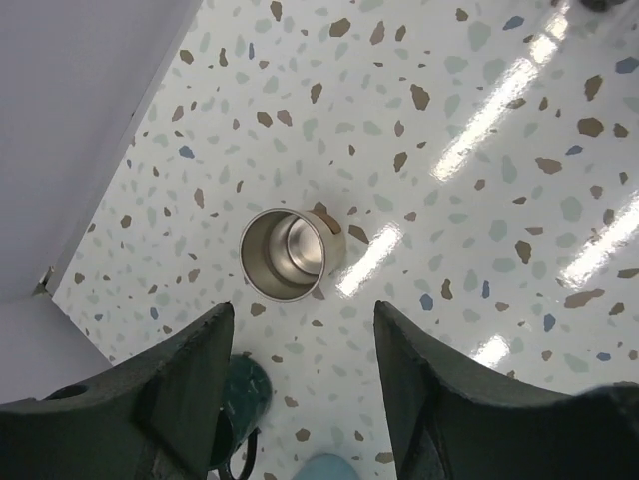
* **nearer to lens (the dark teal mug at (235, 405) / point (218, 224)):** the dark teal mug at (235, 405)
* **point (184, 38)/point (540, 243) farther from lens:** point (184, 38)
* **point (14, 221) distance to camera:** 46 centimeters
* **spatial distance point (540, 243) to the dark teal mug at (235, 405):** 31 centimeters
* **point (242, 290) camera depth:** 43 centimeters
